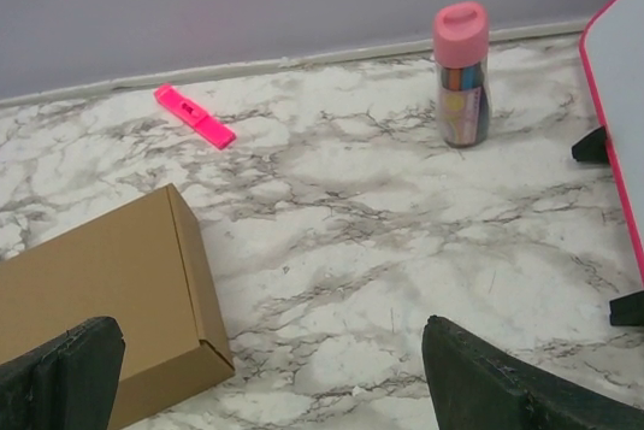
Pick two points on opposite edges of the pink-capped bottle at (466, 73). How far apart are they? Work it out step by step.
Physical size ~ 3.9 cm
Endpoints: (437, 74), (486, 73)
Size in pixels = sqrt((486 - 437)**2 + (74 - 73)**2) = 49 px
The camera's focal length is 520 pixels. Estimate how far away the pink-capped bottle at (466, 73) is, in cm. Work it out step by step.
Distance = focal length * physical size / size in pixels = 520 * 3.9 / 49 = 41.4 cm
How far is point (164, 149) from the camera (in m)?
0.631
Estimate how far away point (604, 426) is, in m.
0.069
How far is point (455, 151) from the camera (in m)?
0.495
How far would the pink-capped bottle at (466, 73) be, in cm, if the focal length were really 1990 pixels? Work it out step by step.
Distance = focal length * physical size / size in pixels = 1990 * 3.9 / 49 = 158.4 cm
